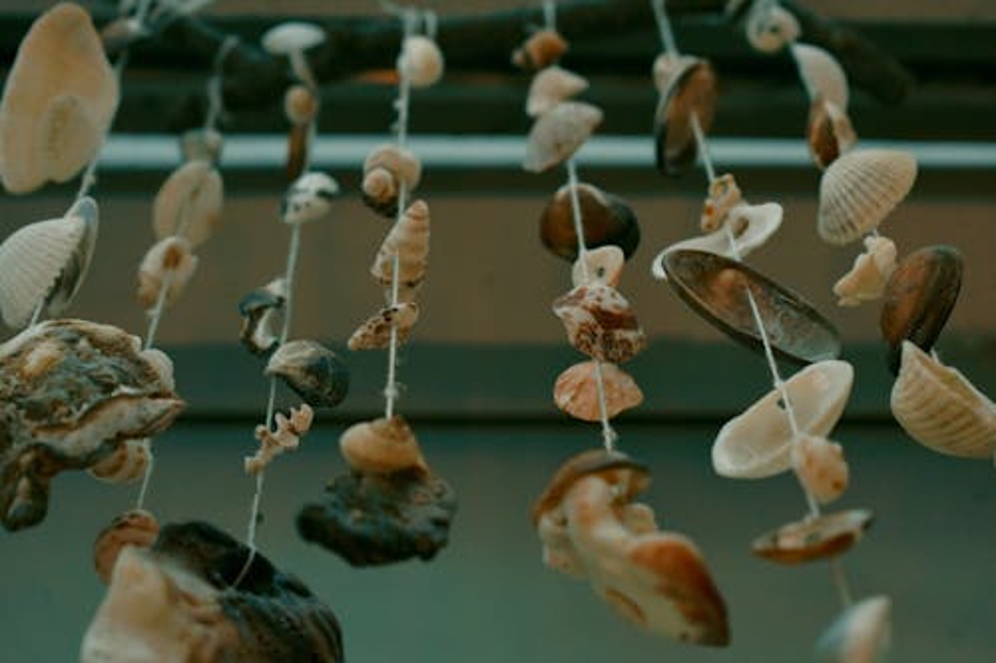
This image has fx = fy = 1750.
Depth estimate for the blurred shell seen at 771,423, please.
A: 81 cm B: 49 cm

B

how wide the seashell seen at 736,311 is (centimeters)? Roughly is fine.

2 cm.

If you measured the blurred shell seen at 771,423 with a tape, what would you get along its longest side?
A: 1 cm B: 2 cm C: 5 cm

C

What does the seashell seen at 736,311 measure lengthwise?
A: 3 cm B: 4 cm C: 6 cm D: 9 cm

C

